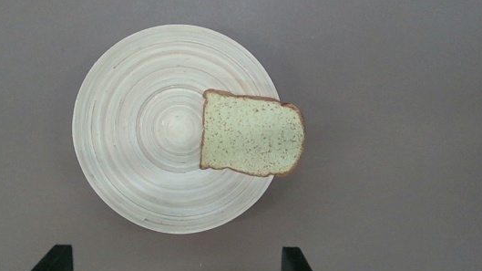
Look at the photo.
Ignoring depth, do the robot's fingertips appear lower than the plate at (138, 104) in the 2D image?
yep

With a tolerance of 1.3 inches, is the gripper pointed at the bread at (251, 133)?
nope

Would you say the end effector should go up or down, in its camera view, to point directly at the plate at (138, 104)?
up

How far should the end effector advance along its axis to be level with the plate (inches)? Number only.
14.2

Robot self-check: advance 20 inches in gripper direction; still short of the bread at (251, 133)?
nope

